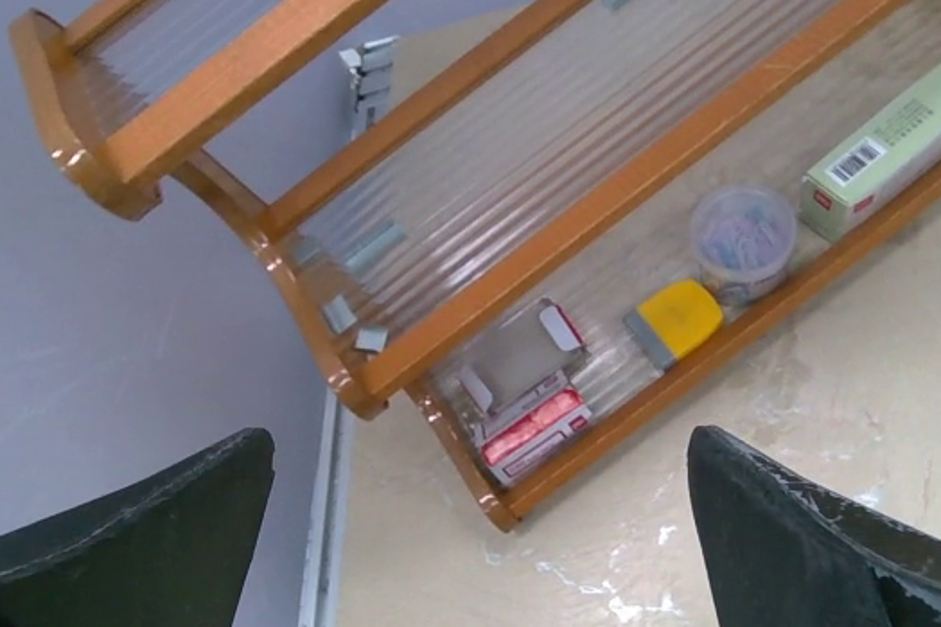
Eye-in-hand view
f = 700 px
What lateral offset do the fingertips have to make up to be aligned with the wooden rack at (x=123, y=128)? Answer: Left by 4.8 inches.
how much to nudge the hand left or right for the pale green box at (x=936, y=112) Answer: Right by 9.8 inches.
In the approach direction, what's the distance between the fingertips and the pale green box? Answer: 10.6 inches.
